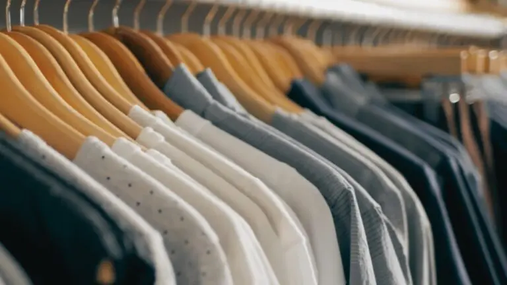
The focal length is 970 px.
From the viewpoint of this photo, the clothes hanger hook on rail at (209, 20) is 1.75m away.
